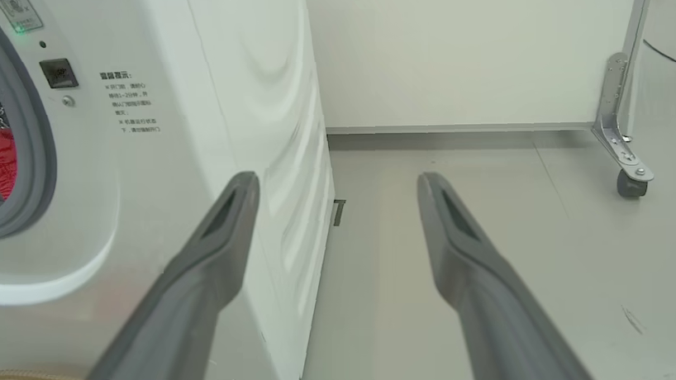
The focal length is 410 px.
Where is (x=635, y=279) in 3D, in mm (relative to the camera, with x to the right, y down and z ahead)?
(463, 140, 644)

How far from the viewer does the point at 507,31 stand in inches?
31.00

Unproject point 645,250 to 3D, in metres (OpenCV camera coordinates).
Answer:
(0.511, 0.101, 0.687)

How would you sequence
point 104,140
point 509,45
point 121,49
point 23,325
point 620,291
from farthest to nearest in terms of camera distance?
point 509,45 → point 620,291 → point 23,325 → point 104,140 → point 121,49

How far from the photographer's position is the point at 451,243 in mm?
88

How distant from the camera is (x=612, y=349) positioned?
555 mm

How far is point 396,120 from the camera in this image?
3.046ft

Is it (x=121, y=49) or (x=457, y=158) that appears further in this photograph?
(x=457, y=158)

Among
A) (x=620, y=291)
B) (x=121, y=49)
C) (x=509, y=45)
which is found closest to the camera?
(x=121, y=49)

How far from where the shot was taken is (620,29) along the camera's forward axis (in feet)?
2.496

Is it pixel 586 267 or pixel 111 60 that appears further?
pixel 586 267

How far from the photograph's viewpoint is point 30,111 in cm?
29.4

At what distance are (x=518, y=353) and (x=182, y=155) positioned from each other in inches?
10.50

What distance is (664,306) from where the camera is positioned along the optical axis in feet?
1.959

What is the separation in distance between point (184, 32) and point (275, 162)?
21.8cm

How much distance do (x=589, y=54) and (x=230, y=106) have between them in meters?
0.765

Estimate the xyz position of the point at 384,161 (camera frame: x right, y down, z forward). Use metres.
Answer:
(0.109, -0.071, 0.995)

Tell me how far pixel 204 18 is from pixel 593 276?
677 mm

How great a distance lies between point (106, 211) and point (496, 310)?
0.353 metres

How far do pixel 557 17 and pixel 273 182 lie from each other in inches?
25.83

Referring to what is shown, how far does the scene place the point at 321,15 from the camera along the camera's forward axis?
80.7cm

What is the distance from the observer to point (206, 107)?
298 mm

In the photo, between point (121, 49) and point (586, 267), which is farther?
point (586, 267)
